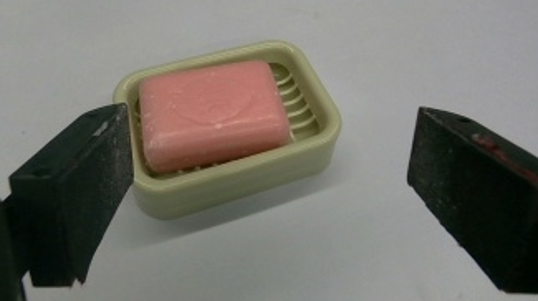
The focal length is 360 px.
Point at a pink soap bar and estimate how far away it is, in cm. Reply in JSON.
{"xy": [214, 118], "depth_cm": 18.8}
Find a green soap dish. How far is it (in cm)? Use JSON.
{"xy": [174, 194], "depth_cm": 18.1}
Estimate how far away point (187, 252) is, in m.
0.190
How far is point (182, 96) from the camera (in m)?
0.195
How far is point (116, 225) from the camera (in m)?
0.197
